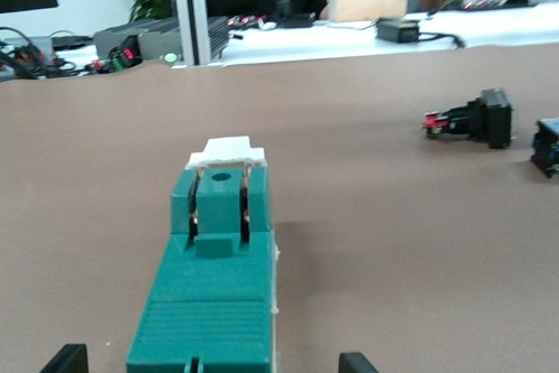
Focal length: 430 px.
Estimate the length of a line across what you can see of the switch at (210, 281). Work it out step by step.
True size ≈ 4.4 cm
Edges: (153, 281), (276, 282)
Size in pixels = √((276 - 153)² + (282 - 281)²) = 123 px
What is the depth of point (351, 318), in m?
0.177
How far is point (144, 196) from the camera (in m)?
0.293
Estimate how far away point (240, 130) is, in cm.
40.3
